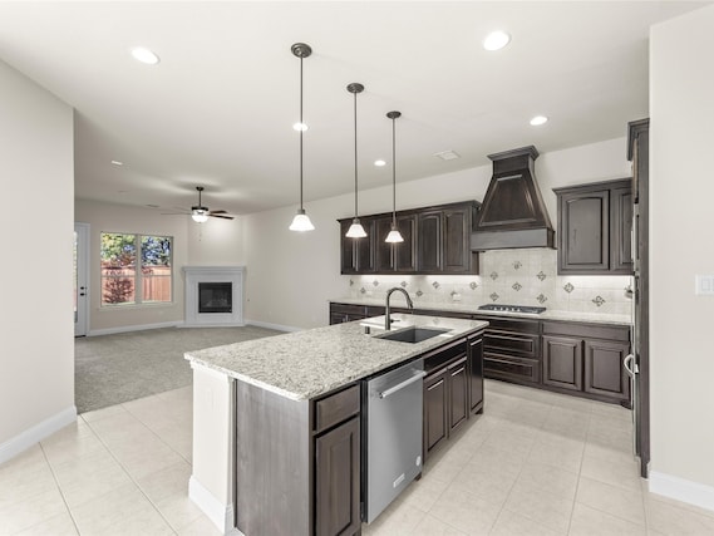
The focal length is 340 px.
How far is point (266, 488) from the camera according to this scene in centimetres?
161

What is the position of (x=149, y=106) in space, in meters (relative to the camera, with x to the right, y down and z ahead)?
(-1.87, -1.46, 3.09)

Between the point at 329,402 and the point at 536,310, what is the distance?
3.46 metres

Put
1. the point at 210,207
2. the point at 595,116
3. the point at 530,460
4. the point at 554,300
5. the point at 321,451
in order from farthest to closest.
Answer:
1. the point at 210,207
2. the point at 554,300
3. the point at 595,116
4. the point at 530,460
5. the point at 321,451

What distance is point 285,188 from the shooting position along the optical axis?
20.1 ft

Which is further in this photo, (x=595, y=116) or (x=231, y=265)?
(x=231, y=265)

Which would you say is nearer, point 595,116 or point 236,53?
point 236,53

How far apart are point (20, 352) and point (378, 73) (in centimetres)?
347

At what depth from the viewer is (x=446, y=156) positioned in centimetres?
442

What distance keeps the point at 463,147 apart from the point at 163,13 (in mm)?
3215

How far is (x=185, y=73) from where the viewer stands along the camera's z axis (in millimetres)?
2582

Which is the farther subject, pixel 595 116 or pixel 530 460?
pixel 595 116

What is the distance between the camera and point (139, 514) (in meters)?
1.94

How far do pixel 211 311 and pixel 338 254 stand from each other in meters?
4.02

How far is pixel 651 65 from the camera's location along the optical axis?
206cm

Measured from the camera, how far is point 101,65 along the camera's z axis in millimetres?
2502

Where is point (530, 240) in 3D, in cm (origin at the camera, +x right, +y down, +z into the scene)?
(207, -33, 402)

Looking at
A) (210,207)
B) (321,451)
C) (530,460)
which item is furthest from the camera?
(210,207)

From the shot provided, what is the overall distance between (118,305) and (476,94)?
803 centimetres

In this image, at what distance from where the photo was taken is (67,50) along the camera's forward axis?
2.34 m

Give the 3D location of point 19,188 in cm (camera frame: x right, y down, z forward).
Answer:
(-256, -60, 261)

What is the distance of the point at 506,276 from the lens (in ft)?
15.1

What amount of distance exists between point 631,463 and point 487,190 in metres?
3.19
